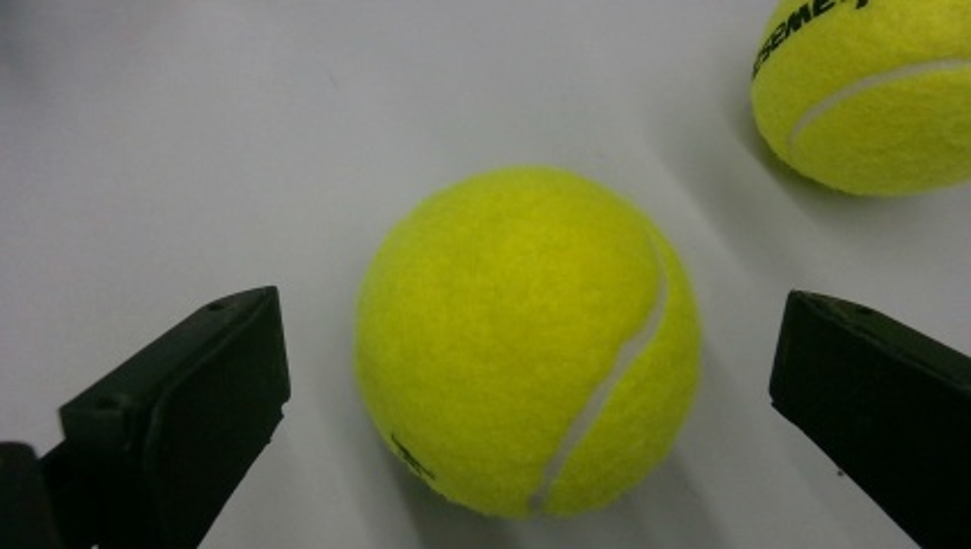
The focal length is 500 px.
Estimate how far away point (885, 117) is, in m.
0.11
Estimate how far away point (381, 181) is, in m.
0.15
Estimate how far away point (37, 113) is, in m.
0.16
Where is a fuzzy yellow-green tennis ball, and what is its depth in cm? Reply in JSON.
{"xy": [527, 319], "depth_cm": 6.9}
